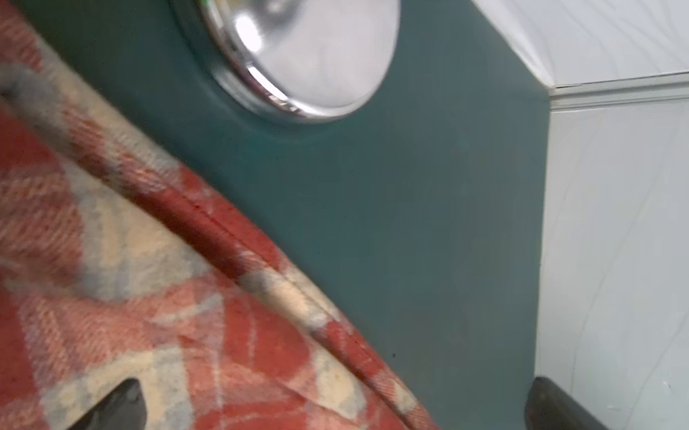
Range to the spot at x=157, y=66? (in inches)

About 5.8in.

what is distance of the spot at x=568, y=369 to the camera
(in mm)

Estimated at 595mm.

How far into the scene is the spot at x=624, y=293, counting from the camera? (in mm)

Approximately 558mm.

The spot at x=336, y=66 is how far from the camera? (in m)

It's about 0.193m away.

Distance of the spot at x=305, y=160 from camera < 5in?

No.

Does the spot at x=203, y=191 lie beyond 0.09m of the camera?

Yes.

